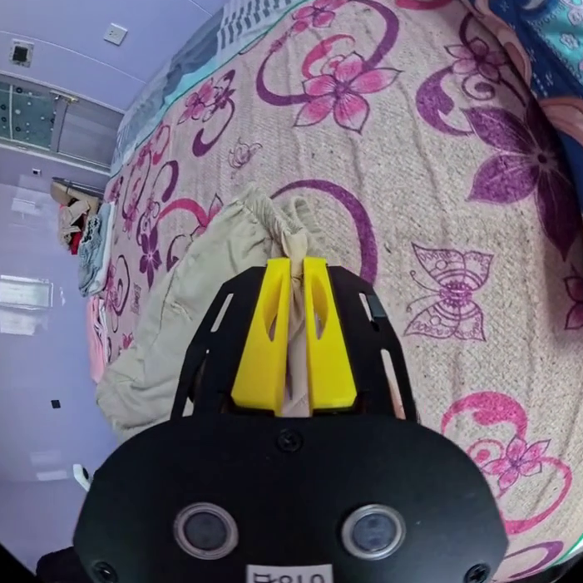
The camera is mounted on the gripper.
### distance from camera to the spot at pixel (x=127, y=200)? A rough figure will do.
0.66 meters

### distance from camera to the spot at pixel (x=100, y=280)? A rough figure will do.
0.73 meters

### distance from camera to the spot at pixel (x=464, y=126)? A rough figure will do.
0.14 meters

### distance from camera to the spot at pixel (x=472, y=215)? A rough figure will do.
0.15 meters

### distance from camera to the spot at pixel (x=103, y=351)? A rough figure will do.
0.73 meters

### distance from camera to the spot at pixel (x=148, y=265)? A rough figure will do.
0.51 meters

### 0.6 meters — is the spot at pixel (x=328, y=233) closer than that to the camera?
yes

